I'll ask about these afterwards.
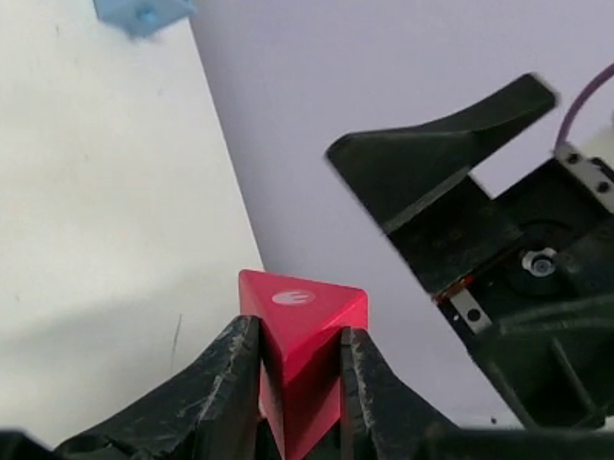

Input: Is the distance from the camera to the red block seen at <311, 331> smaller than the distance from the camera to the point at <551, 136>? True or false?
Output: True.
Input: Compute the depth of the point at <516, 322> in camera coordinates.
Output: 17.6 cm.
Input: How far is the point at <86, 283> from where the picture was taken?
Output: 50.4 cm.
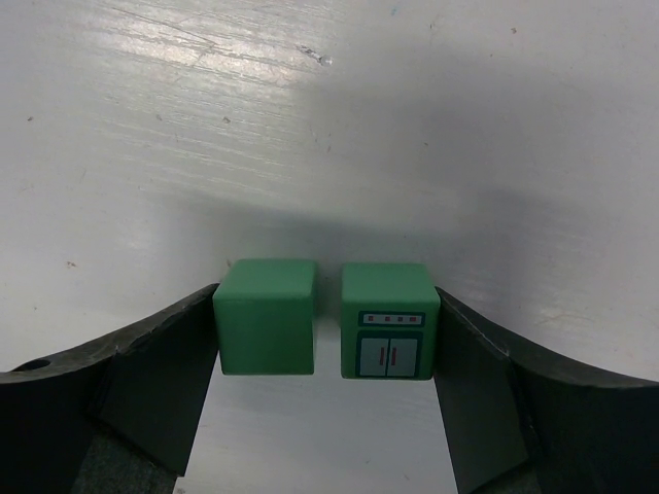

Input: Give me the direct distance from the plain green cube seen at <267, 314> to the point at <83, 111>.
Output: 8.9 cm.
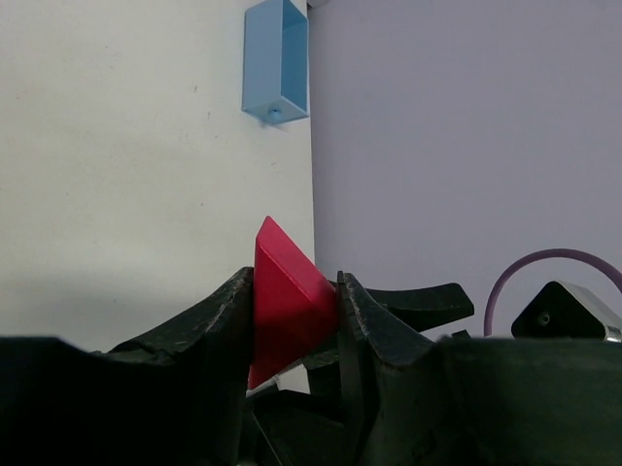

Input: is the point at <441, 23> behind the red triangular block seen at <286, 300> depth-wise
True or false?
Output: True.
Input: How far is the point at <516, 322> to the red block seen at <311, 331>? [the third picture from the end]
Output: 7.4 cm.
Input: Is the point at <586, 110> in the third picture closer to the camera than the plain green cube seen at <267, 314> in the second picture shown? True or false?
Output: False.
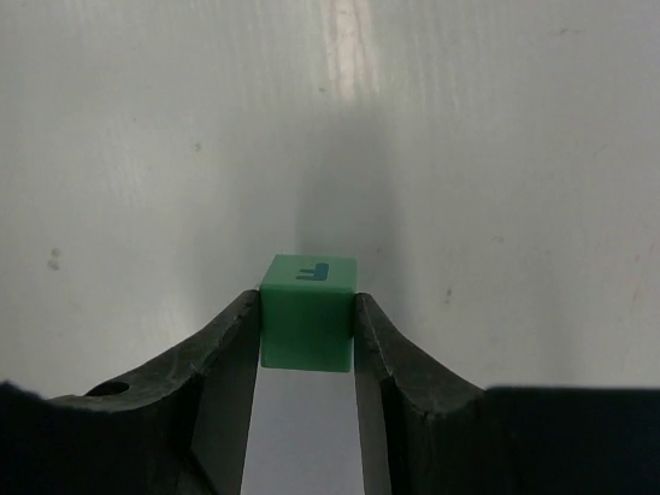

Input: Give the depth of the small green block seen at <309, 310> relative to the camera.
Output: 14.5 cm.
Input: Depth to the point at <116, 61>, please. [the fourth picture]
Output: 17.0 cm.
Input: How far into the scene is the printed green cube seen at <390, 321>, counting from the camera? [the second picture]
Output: 12.2 cm.
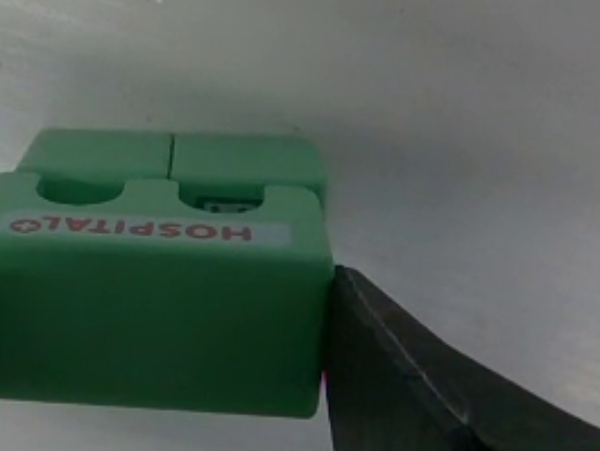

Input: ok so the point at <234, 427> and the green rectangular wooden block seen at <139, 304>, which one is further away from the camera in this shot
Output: The point at <234, 427>.
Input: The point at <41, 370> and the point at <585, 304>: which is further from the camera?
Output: The point at <585, 304>.
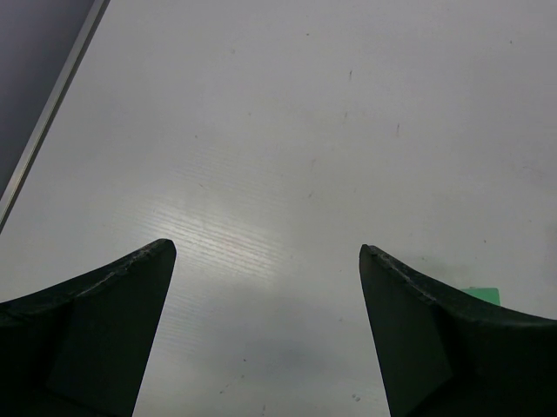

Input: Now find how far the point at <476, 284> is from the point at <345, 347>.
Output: 16.2 cm.
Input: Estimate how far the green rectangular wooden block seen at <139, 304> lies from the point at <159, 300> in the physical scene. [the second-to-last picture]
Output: 0.3 cm.
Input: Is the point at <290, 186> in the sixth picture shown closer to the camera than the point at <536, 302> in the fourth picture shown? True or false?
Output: False.
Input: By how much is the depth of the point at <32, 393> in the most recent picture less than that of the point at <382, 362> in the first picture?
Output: 4.4 cm.
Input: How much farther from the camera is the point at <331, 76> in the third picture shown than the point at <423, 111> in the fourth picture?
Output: 59.6 cm.
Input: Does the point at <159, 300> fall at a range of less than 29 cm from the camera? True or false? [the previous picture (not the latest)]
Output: True.
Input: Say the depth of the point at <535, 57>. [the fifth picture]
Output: 19.4 cm.
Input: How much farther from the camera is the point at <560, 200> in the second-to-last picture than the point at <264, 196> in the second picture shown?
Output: 6.8 cm.
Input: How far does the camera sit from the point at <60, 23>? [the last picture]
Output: 39.2 cm.
